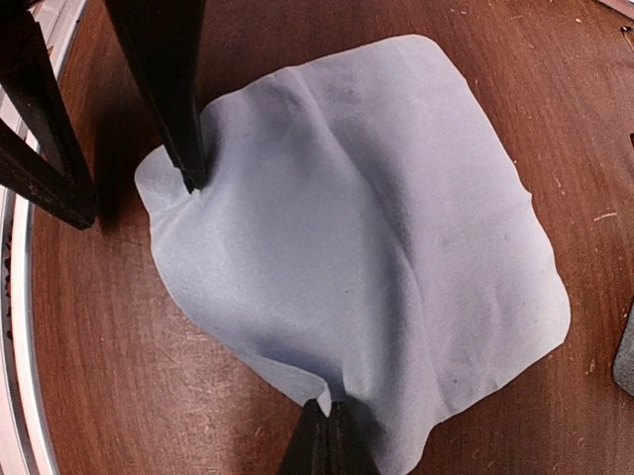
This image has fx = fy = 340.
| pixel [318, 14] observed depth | 12 centimeters |
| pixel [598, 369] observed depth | 10 centimeters |
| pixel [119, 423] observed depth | 9 centimeters |
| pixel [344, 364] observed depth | 9 centimeters |
